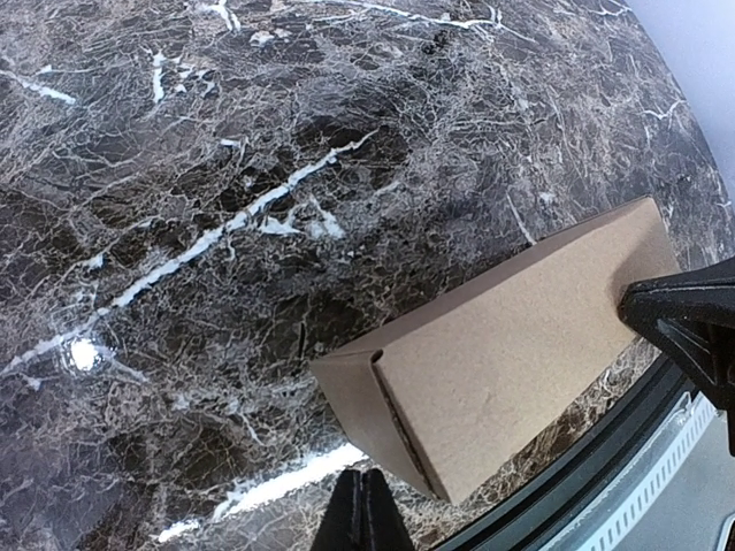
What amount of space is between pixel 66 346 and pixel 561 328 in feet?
0.719

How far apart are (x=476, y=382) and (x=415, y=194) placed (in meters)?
0.140

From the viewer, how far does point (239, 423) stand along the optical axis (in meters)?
0.174

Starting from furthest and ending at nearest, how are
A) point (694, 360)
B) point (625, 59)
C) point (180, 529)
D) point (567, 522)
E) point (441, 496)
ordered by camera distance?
point (625, 59)
point (567, 522)
point (180, 529)
point (694, 360)
point (441, 496)

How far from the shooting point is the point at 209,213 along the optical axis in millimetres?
188

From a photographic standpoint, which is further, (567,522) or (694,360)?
(567,522)

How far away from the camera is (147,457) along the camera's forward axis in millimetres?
156

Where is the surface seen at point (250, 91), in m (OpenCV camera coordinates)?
(-0.068, -0.108, 0.207)

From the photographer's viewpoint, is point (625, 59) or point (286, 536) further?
point (625, 59)

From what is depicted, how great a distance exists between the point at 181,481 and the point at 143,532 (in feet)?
0.124

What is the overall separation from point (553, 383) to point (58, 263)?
0.747 feet

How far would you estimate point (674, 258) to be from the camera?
166mm

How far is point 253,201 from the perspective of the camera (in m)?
0.197

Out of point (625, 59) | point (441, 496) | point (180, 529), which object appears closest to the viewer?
point (441, 496)

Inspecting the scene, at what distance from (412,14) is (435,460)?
0.301 meters

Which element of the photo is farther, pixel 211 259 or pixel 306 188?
pixel 306 188

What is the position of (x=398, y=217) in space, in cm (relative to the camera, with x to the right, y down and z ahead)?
(1.8, -3.2, 22.1)

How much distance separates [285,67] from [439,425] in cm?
21.6

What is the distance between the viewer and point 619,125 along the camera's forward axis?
0.326 meters

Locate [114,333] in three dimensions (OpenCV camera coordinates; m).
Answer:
(-0.122, 0.028, 0.162)

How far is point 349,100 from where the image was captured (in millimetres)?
226

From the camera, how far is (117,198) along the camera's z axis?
0.568 ft

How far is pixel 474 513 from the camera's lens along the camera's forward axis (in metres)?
0.203
